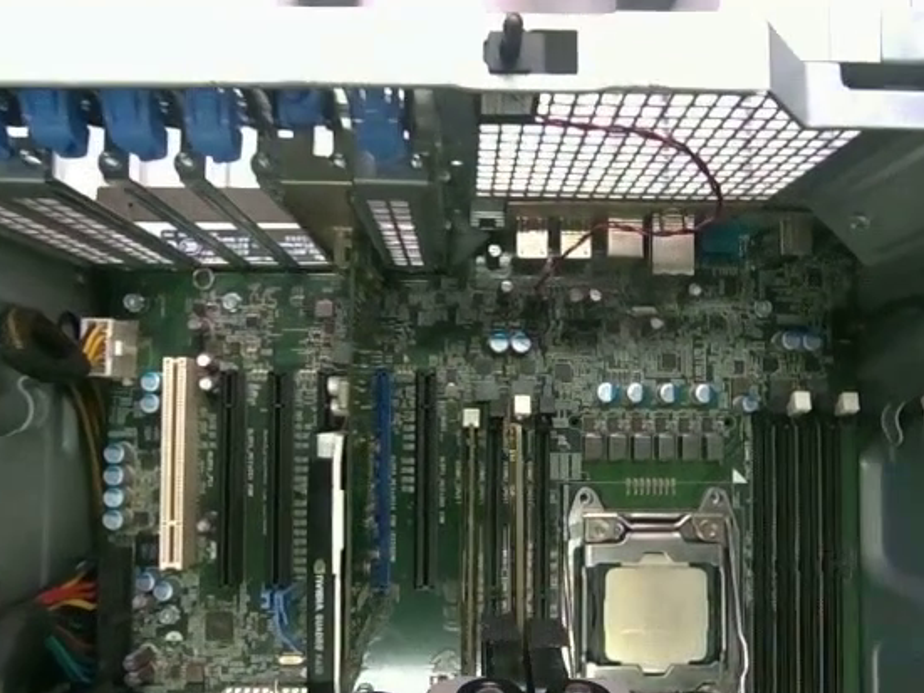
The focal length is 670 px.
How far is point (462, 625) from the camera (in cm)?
27.8
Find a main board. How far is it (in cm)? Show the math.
Position in the image: (438, 462)
Edge pixels: (110, 531), (847, 478)
Apparent span = sqrt((847 - 110)^2 + (531 - 478)^2) = 739 px
True span: about 31.2 cm
Distance from the camera = focal length * true span / apparent span = 670 * 31.2 / 739 = 28.3 cm
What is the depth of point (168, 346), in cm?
28.2
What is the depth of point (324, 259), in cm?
26.3
